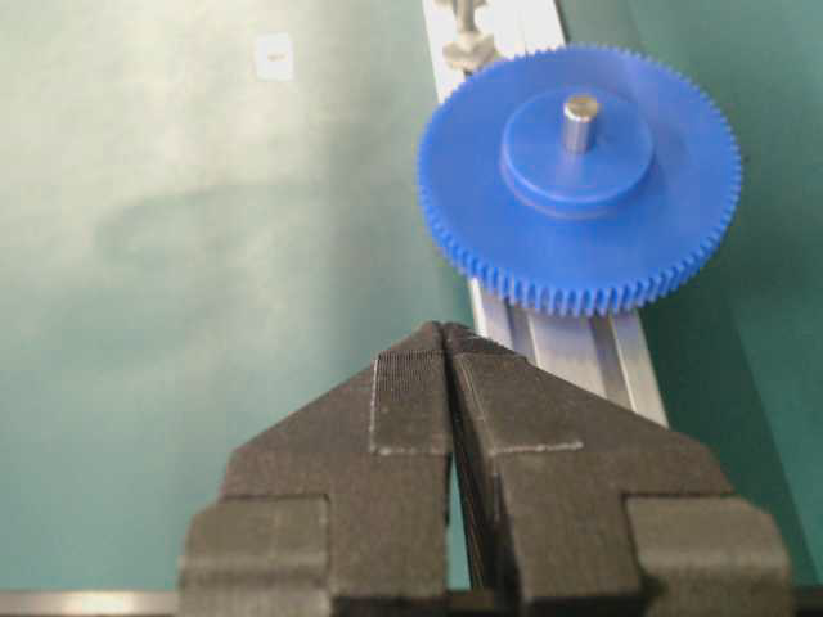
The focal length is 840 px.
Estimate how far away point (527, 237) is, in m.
0.30
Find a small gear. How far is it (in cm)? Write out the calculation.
Position in the image: (567, 230)
Edge pixels: (426, 218), (736, 145)
Apparent size = sqrt((736 - 426)**2 + (218 - 145)**2) = 318 px
Actual size ~ 11.8 cm
Distance = focal length * actual size / apparent size = 840 * 11.8 / 318 = 31.2 cm
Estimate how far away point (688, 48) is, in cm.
40.5
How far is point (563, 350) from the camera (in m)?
0.32
